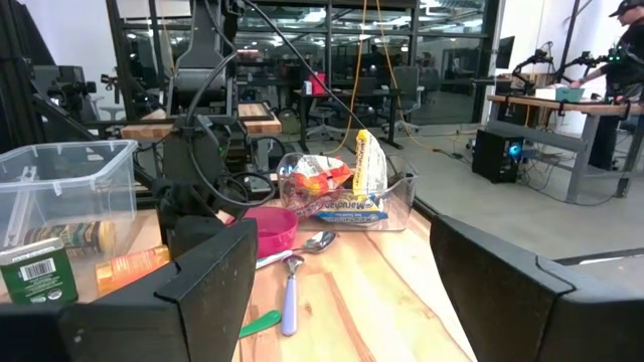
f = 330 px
how far till the fingertips are even with the dark green label seen at (x=38, y=276)
(Unit: cm) No need to be exact.
Answer:
I'd say 22 cm.
Should you shift left or right to be lined up with the dark green label seen at (x=38, y=276)?
Answer:
Left, I think.
